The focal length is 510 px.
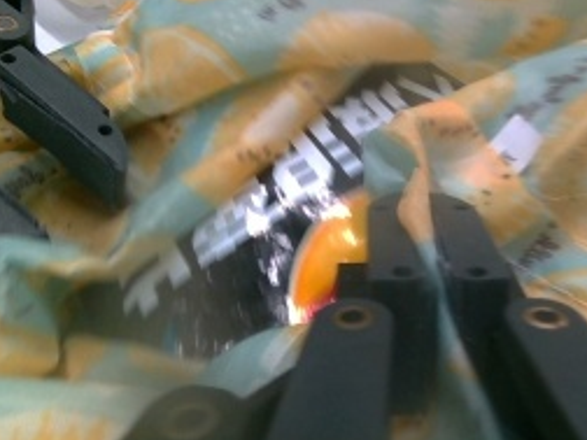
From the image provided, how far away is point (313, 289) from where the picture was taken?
93 millimetres

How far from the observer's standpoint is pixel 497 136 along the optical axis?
0.340 feet

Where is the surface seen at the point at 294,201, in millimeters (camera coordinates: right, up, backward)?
(1, 4, -121)

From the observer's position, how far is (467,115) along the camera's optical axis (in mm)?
105

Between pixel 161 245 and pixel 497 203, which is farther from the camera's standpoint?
pixel 161 245

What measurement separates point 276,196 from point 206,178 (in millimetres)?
18

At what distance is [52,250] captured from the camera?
119mm

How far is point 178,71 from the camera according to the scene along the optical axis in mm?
135

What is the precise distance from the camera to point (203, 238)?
12.6cm

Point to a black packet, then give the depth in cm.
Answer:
[264, 215], 12.4 cm

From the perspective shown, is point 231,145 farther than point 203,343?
Yes

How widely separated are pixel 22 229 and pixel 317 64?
0.257 ft

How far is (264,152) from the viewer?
0.426 ft

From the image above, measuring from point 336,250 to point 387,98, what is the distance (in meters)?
0.057

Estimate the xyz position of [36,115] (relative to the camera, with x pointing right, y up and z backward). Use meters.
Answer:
(-0.061, 0.025, -0.131)

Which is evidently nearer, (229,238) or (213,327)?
(213,327)

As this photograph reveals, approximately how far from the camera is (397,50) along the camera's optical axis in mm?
133

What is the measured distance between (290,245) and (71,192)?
0.235ft
